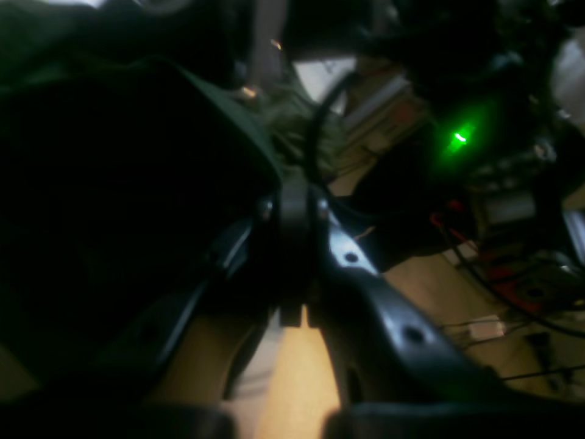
<question>What's the depth of the spot at pixel (14,317) in this frame?</question>
<answer>15.0 cm</answer>
<question>For this image, determine the depth of the spot at pixel (31,55).</question>
<answer>15.7 cm</answer>
<question>I'm wondering how far the spot at pixel (14,317) is from the spot at pixel (31,55).</question>
<answer>12.5 cm</answer>
<question>Compute the depth of the spot at pixel (436,374) in camera coordinates.</question>
<answer>5.4 cm</answer>
